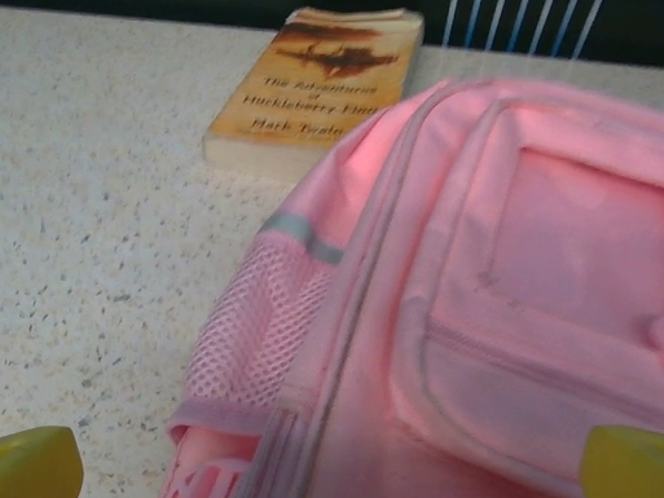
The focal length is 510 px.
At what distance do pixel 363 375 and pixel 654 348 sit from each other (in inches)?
3.83

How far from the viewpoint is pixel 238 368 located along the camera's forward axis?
0.169 meters

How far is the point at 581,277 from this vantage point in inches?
7.23

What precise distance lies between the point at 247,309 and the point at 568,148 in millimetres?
146

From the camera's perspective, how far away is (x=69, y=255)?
0.249 metres

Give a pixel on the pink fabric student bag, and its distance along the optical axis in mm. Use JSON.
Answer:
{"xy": [527, 336], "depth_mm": 160}

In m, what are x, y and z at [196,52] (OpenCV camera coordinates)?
(-0.106, -0.153, 0.394)

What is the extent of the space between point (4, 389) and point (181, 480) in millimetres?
100

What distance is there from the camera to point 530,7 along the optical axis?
0.412 metres

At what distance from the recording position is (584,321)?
0.171m

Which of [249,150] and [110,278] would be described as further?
[249,150]

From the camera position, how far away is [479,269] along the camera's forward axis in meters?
0.176

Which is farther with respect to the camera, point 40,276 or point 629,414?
point 40,276

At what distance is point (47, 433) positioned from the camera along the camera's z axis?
8.4cm

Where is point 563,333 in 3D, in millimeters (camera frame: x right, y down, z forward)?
(74, 27, 163)

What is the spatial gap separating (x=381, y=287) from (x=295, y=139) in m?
0.146

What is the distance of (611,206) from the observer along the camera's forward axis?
205mm

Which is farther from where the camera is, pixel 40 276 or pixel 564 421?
pixel 40 276
